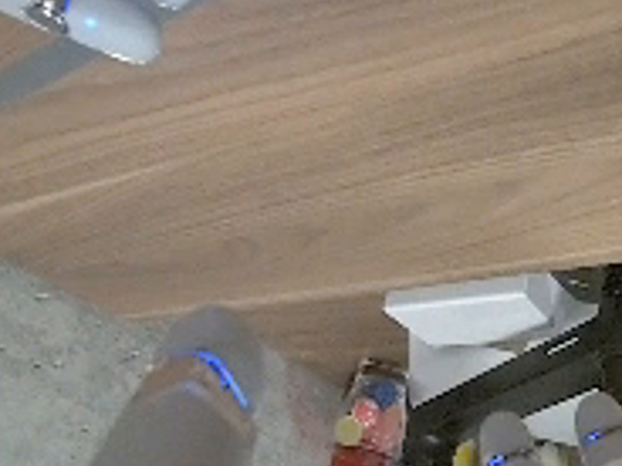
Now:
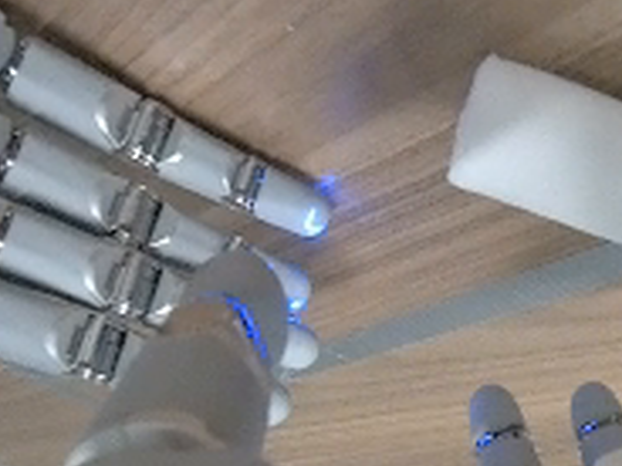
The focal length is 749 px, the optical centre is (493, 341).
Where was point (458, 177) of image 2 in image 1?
out of view
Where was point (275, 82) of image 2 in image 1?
out of view
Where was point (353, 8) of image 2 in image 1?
out of view
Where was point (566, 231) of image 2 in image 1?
out of view
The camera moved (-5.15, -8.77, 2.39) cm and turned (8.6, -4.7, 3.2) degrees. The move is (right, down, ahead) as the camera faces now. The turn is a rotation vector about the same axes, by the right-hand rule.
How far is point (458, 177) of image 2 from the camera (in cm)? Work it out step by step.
In image 1: out of view, so can't triangulate
Depth by eye ≈ 19.0 cm
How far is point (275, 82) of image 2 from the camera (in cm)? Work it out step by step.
In image 1: out of view, so can't triangulate
Depth by eye ≈ 21.7 cm
